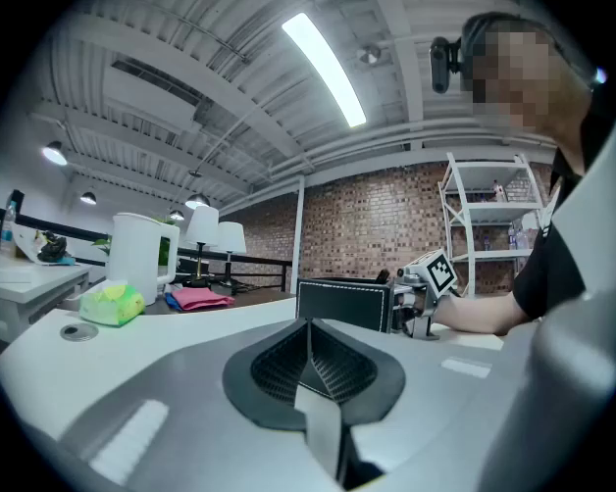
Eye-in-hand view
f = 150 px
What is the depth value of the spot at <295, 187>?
2.767 meters
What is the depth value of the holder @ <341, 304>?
0.129 meters
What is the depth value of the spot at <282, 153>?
2.306 meters
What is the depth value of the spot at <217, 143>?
1.810 meters
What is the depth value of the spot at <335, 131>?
1.956 meters
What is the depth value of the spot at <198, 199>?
2.394 meters
